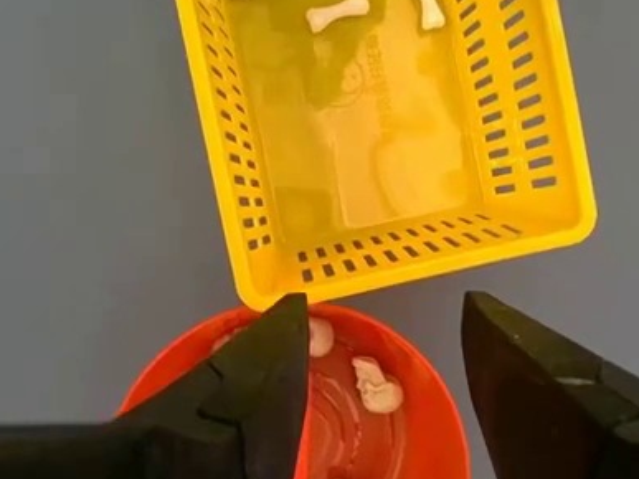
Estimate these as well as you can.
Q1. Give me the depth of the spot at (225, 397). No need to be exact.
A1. Roughly 6 centimetres.

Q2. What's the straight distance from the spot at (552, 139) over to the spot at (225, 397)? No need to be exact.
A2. Around 15 centimetres.

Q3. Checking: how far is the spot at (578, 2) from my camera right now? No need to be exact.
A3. Roughly 22 centimetres from the viewpoint.

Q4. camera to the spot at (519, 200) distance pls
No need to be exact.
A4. 19 centimetres.

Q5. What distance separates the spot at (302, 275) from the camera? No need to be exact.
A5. 18 centimetres or so.

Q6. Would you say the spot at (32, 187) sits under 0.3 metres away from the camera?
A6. Yes.

